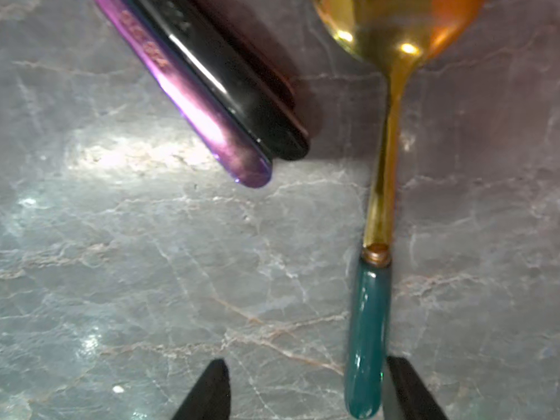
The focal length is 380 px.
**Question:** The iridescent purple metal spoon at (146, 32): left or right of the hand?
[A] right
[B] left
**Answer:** B

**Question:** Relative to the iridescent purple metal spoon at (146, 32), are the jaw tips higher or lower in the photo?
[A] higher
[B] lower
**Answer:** B

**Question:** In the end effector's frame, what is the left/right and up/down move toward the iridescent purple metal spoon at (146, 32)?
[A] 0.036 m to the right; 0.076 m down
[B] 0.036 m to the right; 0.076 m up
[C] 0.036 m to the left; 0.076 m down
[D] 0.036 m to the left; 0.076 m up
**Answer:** D

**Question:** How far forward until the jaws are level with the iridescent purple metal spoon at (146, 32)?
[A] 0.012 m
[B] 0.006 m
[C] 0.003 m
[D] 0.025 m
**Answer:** D

